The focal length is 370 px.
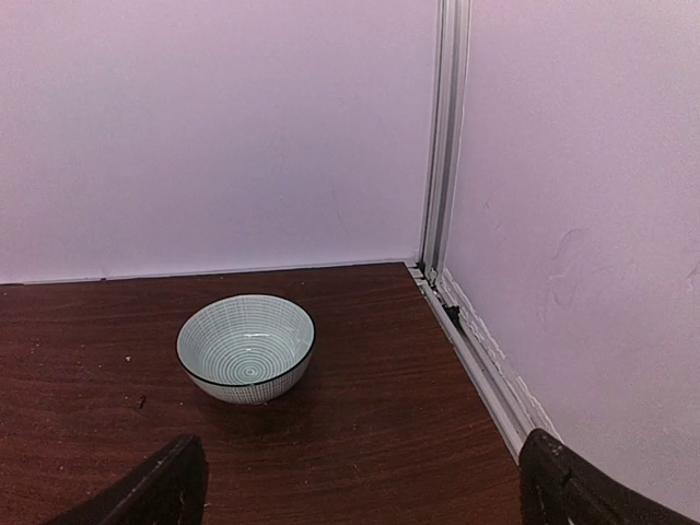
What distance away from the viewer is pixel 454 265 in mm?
479

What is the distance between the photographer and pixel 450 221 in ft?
1.570

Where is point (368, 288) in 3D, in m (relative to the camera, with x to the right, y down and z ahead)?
(0.015, 0.034, 0.455)

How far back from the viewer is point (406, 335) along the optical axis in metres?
0.377

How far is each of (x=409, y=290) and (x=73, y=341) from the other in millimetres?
406

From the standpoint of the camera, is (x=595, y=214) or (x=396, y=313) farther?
(x=396, y=313)

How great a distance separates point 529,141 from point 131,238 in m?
0.495

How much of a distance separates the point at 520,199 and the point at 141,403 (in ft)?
1.302

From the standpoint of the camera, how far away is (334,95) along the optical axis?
41.4cm

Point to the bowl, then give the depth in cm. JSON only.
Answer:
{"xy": [246, 348], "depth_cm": 31.0}

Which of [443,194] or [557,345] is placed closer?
[557,345]

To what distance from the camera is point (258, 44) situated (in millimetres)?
371

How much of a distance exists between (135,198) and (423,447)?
44.1 centimetres

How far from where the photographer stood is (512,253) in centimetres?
35.2

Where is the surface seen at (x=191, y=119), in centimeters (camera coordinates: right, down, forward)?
(-19.7, -16.9, 39.6)

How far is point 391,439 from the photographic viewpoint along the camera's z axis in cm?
26.4

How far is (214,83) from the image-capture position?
1.255 ft

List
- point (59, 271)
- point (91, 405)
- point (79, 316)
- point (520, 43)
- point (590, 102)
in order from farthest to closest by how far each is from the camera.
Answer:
point (59, 271)
point (79, 316)
point (520, 43)
point (91, 405)
point (590, 102)
